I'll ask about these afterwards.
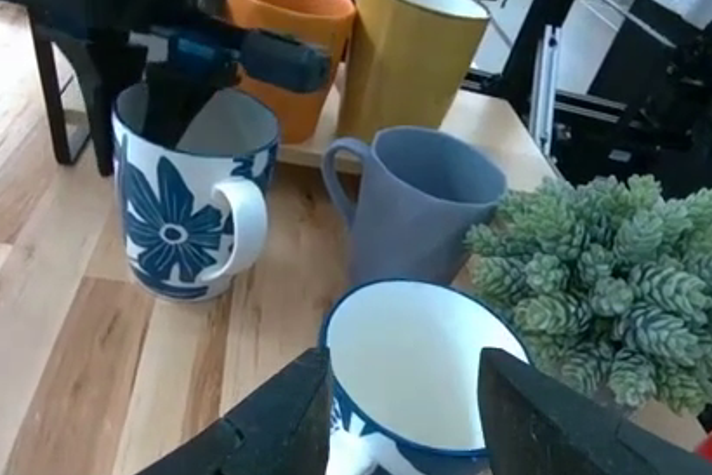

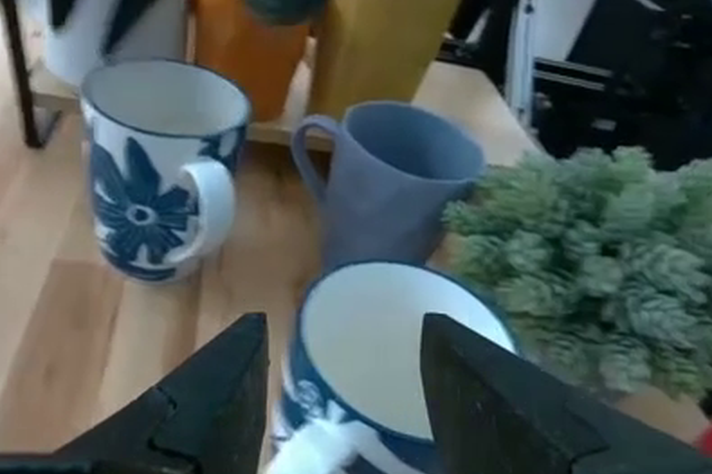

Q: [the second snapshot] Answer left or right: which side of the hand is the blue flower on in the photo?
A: left
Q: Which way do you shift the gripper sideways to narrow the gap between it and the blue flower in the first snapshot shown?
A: left
